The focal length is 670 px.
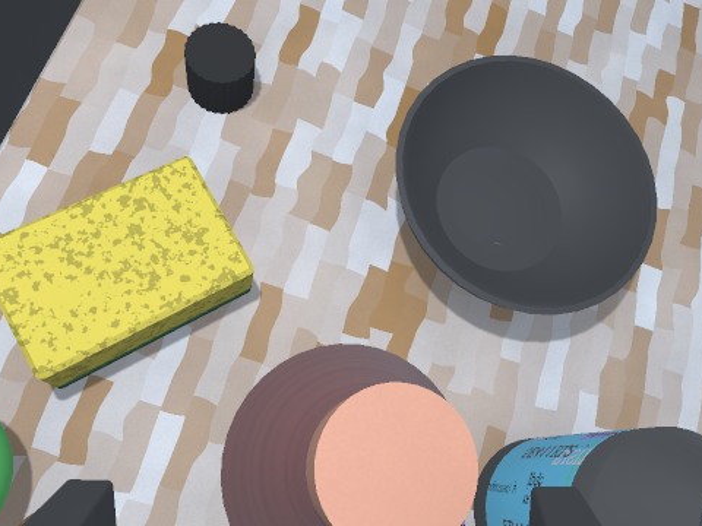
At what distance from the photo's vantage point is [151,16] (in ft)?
1.071

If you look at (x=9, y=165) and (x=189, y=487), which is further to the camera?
(x=9, y=165)

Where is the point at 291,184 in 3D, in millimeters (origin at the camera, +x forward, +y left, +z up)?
(314, 27, 36)

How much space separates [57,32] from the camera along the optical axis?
3.585 ft

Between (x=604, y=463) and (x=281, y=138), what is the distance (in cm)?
20.3

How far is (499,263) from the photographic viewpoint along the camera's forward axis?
317 mm

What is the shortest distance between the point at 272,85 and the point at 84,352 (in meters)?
0.155

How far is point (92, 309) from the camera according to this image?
0.251m

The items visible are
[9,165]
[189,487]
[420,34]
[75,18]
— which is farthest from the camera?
[420,34]

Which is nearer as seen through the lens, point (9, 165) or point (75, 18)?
point (9, 165)

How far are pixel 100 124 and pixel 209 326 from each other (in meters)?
0.105

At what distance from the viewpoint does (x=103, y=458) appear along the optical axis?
0.268 meters

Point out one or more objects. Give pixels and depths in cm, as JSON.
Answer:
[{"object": "bowl", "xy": [525, 184], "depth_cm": 33.2}, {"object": "sponge", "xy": [114, 272], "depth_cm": 25.6}, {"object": "cap", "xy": [220, 67], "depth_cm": 29.4}, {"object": "bottle", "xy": [357, 449], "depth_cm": 11.9}]

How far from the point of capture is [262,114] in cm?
32.2

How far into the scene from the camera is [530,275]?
314 mm

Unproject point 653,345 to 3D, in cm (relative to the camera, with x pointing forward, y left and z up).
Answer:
(32.4, -14.9, -4.1)

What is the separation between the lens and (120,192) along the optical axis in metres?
0.265

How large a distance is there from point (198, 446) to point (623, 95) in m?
0.284
